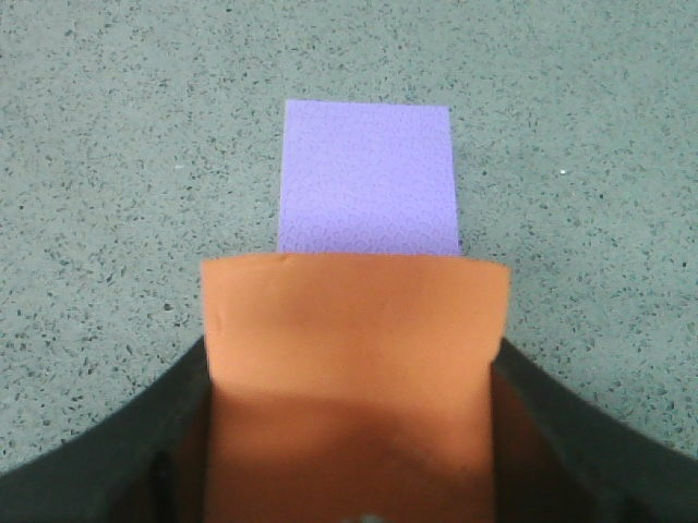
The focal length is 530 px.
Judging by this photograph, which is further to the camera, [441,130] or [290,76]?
[290,76]

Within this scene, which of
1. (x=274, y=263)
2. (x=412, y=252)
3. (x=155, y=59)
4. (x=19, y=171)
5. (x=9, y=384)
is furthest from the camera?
(x=155, y=59)

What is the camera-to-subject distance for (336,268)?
0.090 m

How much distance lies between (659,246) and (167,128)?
0.236 m

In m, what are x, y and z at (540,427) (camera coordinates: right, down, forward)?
(0.028, 0.028, 0.078)

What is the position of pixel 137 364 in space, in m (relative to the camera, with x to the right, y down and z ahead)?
(-0.085, 0.051, 0.215)

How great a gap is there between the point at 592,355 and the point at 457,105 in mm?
134

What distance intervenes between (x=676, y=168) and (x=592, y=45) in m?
0.080

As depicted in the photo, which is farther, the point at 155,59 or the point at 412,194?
the point at 155,59

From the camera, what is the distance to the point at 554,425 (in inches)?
3.07

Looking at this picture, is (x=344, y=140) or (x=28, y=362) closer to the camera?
(x=344, y=140)

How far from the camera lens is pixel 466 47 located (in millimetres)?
286

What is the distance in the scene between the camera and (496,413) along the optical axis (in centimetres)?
9.5

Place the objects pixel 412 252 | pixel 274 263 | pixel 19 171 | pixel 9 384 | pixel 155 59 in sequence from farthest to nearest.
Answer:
pixel 155 59, pixel 19 171, pixel 9 384, pixel 412 252, pixel 274 263

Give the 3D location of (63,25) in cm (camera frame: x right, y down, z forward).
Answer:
(-14.8, -11.0, 27.9)

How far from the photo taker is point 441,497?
0.091 m

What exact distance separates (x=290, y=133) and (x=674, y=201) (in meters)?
0.188

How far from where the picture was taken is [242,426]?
91 millimetres

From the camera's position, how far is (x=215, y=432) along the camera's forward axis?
0.303 feet

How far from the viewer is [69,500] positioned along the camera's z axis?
0.201 ft

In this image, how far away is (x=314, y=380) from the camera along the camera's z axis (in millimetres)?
90

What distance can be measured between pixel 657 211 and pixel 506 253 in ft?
0.253

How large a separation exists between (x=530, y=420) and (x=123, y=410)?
0.203 feet
